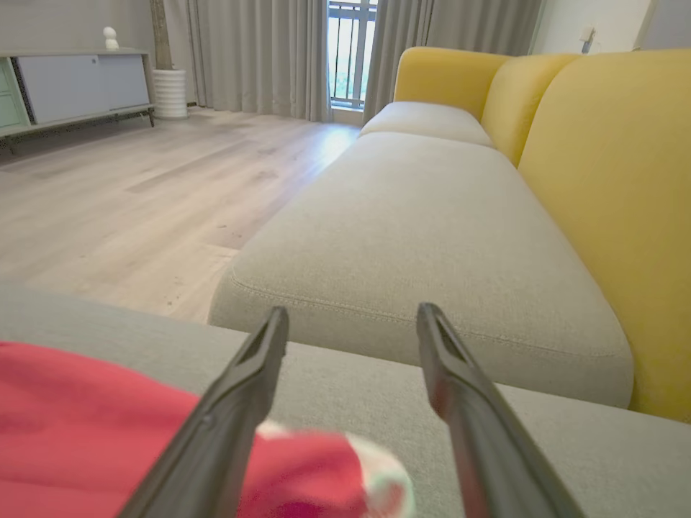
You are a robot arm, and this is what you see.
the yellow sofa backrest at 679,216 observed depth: 17 in
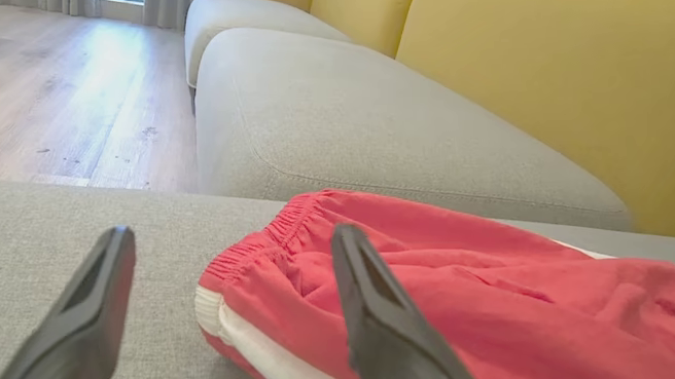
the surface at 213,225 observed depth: 14 in
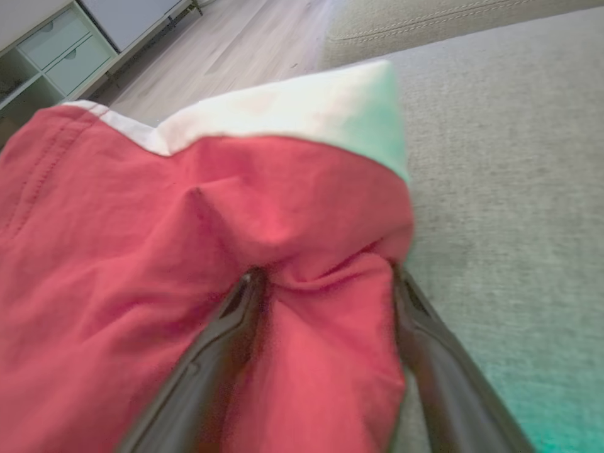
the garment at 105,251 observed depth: 4 in
